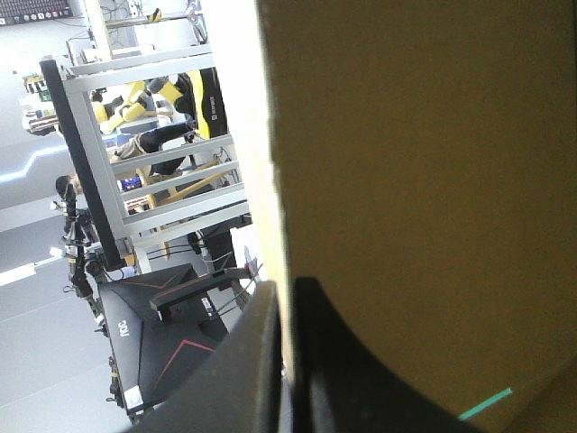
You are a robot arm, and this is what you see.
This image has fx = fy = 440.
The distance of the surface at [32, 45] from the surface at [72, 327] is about 313.3 cm.
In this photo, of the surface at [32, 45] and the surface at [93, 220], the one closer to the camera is the surface at [93, 220].
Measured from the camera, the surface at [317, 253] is 13.4 cm away.
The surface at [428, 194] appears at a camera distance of 14.8 cm.
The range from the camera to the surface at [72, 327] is 361.1 cm.
